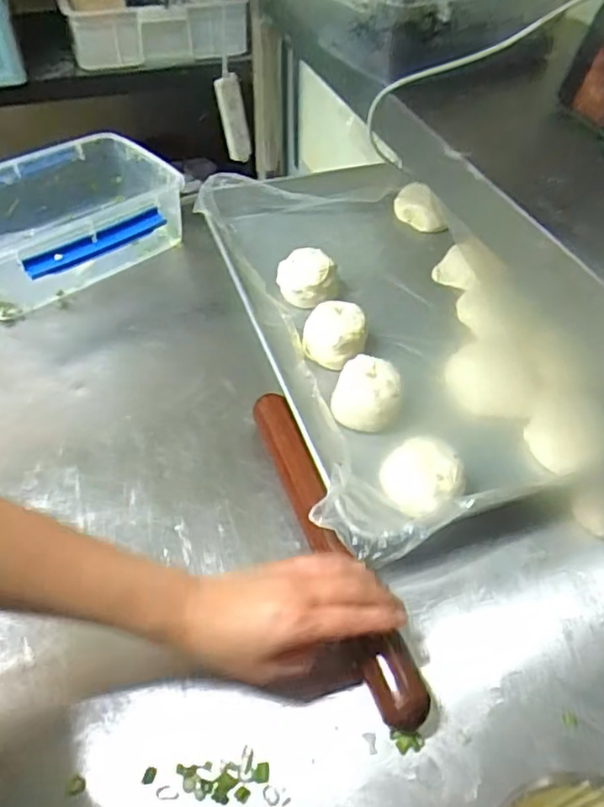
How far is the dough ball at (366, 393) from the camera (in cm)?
62.5
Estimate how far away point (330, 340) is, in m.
0.657
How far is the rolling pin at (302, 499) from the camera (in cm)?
52.8
